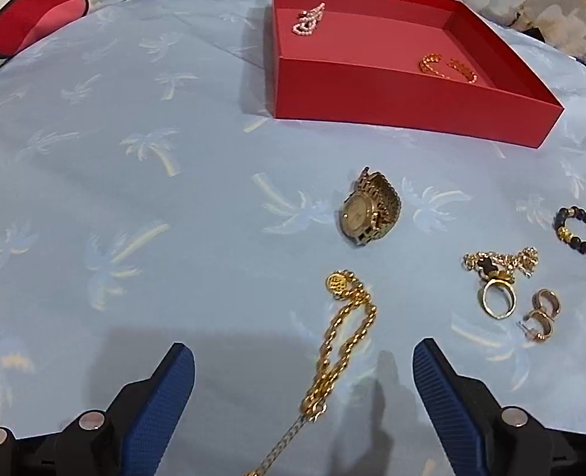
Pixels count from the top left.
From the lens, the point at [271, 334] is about 143 mm away.
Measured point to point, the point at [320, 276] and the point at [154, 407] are 99 mm apart.
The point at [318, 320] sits 149 mm from the camera.
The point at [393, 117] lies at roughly 248 mm from the camera.
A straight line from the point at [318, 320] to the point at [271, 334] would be 20 mm long.
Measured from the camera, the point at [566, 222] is 211 mm away.
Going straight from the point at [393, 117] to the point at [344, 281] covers 145 mm.
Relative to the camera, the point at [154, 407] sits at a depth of 80 mm.
